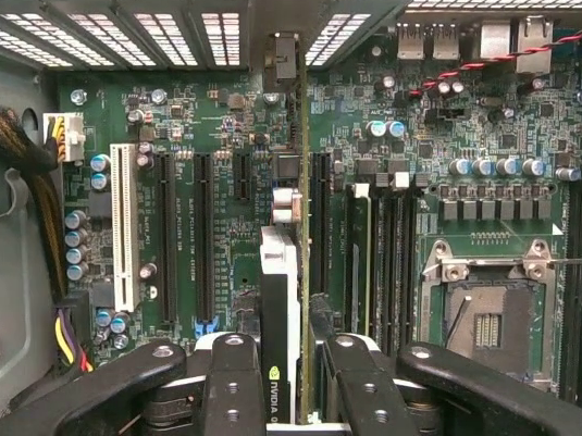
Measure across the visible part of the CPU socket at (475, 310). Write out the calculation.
Physical span ≈ 7.6 cm
Opposite edges: (420, 308), (553, 314)
Span in the image = √((553 − 420)² + (314 − 308)²) = 133 px
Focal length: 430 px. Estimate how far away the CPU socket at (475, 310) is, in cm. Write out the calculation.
Depth = focal length × physical span / span in the image = 430 × 7.6 / 133 = 24.6 cm
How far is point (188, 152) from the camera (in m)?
0.225
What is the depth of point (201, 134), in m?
0.225
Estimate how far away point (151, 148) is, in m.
0.220
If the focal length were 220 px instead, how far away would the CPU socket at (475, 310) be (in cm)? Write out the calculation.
Depth = focal length × physical span / span in the image = 220 × 7.6 / 133 = 12.6 cm
